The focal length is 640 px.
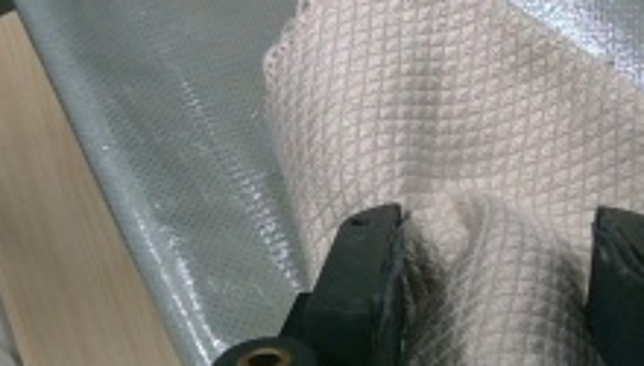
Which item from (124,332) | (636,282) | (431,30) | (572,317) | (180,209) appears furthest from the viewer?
(124,332)

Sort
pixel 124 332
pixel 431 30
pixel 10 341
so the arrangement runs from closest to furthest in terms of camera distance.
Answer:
pixel 431 30 → pixel 124 332 → pixel 10 341

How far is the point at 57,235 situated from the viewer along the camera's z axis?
0.384m

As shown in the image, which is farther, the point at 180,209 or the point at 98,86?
the point at 98,86

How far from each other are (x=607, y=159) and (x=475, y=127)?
34 mm

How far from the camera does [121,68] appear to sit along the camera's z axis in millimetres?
180

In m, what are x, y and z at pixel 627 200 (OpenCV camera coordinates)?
(0.070, 0.004, 0.136)

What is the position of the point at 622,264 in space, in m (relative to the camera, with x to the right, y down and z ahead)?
(0.042, 0.012, 0.084)

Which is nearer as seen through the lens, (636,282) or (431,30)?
(636,282)

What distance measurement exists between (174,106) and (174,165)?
2.4cm

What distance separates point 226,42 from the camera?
186mm

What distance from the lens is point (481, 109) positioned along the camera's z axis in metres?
0.161

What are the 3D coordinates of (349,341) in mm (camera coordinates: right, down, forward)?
(3, 18, 74)

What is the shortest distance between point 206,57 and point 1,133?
302 mm

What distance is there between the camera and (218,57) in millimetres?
183

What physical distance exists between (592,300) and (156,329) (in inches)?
10.59

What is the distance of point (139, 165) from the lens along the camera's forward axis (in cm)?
15.4

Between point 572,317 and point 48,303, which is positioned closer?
point 572,317

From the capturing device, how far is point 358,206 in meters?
0.138

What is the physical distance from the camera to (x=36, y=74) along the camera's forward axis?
1.506ft

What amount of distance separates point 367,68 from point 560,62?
0.167 ft

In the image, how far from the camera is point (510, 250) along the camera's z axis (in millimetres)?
119

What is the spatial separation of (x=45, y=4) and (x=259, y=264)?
10.5 centimetres
